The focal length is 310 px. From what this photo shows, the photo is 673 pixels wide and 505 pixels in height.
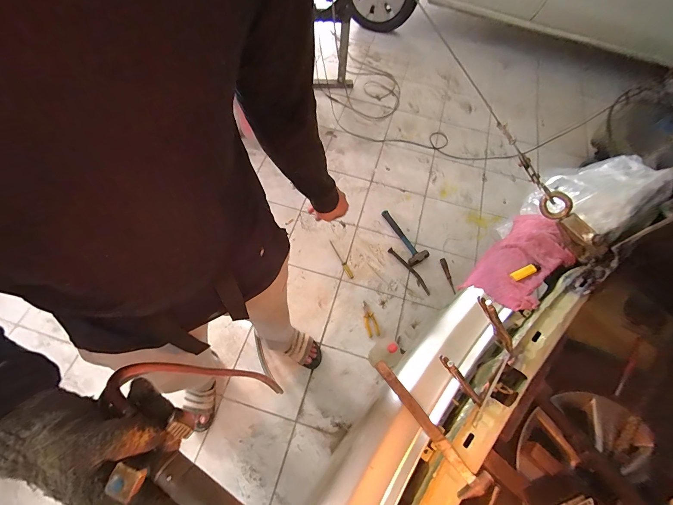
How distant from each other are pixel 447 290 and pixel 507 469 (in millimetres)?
838

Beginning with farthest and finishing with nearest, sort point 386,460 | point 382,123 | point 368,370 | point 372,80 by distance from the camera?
point 372,80 > point 382,123 > point 368,370 > point 386,460

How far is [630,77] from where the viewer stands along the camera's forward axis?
179.4cm

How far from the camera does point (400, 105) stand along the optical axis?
2025 mm

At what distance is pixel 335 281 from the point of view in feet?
4.822

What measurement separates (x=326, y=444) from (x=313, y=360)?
31.2 cm

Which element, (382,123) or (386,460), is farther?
(382,123)

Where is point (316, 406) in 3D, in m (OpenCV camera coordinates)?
(-0.082, 0.617, 1.238)

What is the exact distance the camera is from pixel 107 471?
250 millimetres

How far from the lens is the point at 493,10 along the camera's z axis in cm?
203.6

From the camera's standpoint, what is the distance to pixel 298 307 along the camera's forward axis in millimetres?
1430

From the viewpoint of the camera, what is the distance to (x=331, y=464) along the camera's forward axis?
1.159 meters

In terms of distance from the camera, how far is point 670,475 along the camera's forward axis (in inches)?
31.36

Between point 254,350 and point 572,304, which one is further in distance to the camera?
point 254,350

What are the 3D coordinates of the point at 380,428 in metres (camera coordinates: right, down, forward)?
(0.168, 0.666, 1.174)

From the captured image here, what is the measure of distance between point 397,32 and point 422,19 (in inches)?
7.35

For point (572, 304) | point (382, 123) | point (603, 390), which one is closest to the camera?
point (572, 304)

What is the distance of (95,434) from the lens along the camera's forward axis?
0.241 metres

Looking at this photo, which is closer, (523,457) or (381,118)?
(523,457)

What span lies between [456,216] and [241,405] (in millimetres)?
1412

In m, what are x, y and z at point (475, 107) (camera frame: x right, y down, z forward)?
(0.920, -0.963, 2.048)

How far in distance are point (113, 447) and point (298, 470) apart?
113.3 cm

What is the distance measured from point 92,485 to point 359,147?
5.711ft
